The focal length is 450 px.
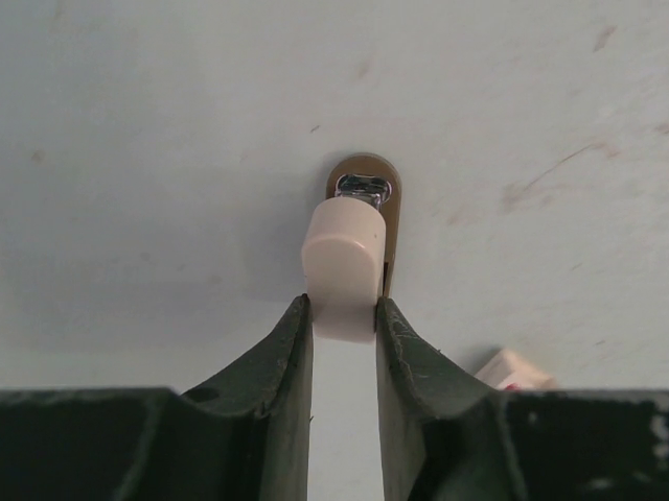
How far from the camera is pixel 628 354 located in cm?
18.1

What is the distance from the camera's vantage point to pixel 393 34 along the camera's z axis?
0.145m

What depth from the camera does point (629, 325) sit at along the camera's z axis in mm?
175

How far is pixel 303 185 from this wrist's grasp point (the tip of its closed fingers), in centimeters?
5.1

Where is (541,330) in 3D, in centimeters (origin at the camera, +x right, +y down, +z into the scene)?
(8.6, 3.3, 18.2)

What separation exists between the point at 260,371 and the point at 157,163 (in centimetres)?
12.0

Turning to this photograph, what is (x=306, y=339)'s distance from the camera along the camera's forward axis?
11.4 cm

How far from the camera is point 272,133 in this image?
164 mm

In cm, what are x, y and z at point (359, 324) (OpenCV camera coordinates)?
(0.8, 2.4, 14.5)

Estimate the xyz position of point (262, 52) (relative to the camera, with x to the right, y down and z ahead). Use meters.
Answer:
(-0.024, -0.067, 0.153)

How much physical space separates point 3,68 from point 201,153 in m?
0.078

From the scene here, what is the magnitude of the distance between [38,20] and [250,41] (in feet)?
0.250

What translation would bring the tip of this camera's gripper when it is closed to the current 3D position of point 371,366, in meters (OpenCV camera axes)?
(0.013, 0.034, 0.053)

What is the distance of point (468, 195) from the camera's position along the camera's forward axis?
0.536 feet

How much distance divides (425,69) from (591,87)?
5.4 centimetres

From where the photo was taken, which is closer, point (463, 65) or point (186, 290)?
point (463, 65)

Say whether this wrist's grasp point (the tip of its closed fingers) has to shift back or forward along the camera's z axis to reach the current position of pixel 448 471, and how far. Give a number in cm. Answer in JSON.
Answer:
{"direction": "back", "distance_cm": 9.5}

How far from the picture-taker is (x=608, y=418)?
1.25 inches

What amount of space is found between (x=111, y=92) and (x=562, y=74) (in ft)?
0.517

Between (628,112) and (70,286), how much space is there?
234mm

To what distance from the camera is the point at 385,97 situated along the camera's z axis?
15.3 cm

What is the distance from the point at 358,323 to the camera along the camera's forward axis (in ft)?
0.477

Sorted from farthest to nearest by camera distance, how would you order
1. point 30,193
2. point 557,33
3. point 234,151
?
point 30,193 > point 234,151 > point 557,33

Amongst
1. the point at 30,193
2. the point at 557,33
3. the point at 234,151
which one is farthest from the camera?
the point at 30,193

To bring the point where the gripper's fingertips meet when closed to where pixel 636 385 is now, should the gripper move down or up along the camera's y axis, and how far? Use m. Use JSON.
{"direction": "down", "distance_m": 0.040}

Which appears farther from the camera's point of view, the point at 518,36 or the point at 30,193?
the point at 30,193
